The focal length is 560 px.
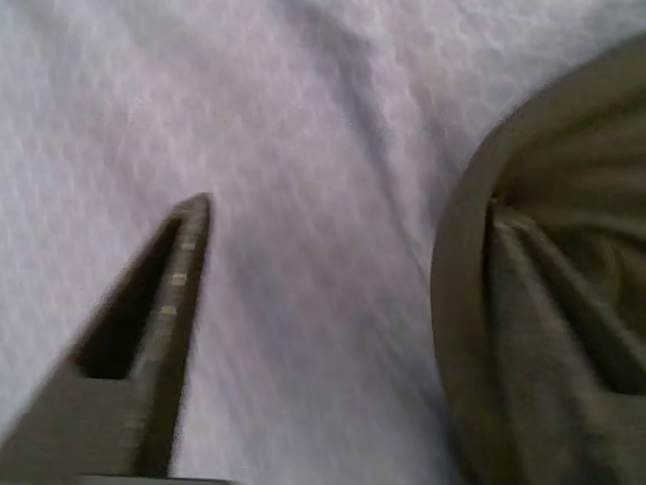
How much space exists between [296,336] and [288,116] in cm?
6.0

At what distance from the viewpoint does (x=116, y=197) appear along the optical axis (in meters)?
0.155

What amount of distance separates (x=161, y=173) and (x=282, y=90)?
41 mm

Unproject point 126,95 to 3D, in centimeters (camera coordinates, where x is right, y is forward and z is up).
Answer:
(-5.7, 15.9, 4.3)

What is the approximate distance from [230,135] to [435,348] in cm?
7.8

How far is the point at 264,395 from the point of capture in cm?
14.4

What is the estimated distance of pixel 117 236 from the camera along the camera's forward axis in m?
0.154

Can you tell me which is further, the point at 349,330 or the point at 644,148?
the point at 349,330

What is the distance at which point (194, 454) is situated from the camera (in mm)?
147

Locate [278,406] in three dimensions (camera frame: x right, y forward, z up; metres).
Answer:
(-0.012, 0.144, -0.042)

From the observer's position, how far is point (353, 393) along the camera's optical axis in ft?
0.467

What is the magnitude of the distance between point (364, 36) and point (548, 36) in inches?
1.92

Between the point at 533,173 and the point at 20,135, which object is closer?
the point at 533,173

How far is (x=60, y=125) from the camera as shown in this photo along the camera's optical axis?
0.523 ft

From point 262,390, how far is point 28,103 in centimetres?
10.9

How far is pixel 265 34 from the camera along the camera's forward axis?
0.516 feet

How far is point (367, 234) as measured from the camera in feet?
0.479

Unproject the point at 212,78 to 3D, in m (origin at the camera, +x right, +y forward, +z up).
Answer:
(-0.031, 0.157, 0.046)

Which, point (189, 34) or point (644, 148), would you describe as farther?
point (189, 34)

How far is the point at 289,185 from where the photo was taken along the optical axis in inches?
5.91

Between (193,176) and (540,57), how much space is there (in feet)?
0.321
